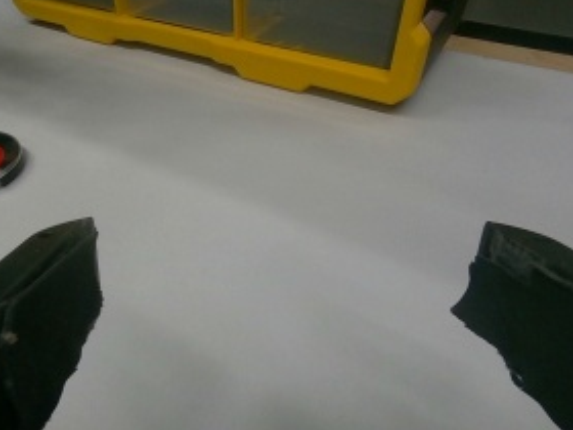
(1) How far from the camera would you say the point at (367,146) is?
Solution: approximately 28.0 cm
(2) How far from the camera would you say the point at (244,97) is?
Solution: approximately 32.1 cm
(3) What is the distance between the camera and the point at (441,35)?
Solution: approximately 33.3 cm
